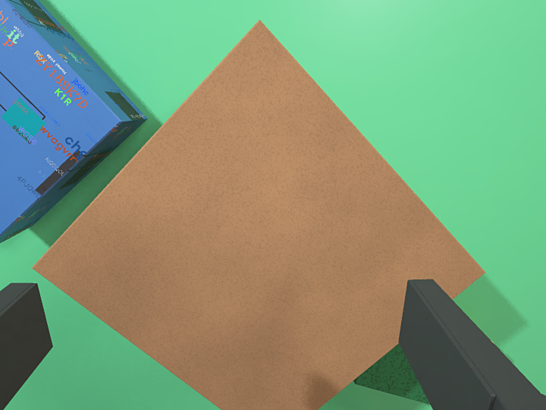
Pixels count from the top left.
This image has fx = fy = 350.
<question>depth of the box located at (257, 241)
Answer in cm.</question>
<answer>17.0 cm</answer>
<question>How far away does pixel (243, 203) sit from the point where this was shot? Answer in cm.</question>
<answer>16.5 cm</answer>
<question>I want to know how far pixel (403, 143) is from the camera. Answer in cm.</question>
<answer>22.7 cm</answer>
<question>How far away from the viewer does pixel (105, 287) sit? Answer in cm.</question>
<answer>17.3 cm</answer>
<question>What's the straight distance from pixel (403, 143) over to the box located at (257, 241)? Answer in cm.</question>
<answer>12.2 cm</answer>
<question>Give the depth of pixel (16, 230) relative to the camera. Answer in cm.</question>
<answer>20.3 cm</answer>
